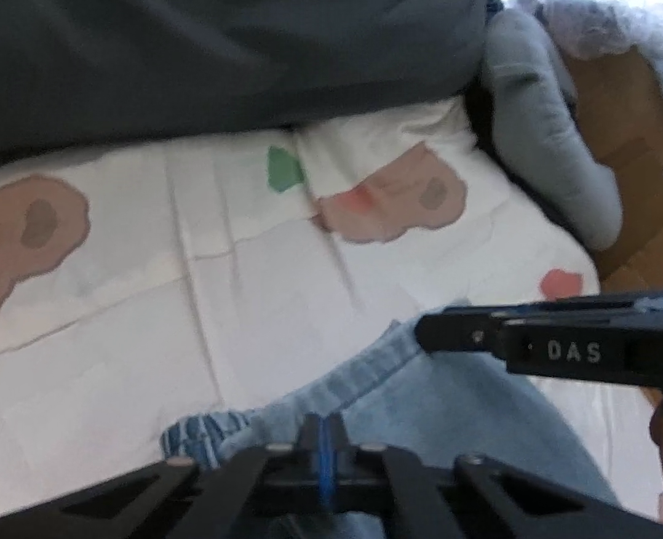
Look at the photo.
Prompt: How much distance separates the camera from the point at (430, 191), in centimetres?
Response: 39 cm from the camera.

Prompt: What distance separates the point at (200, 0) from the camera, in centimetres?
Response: Estimated at 27 cm.

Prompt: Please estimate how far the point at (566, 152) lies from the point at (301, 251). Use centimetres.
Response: It comes to 31 cm.

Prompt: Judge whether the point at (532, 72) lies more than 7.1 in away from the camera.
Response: Yes.

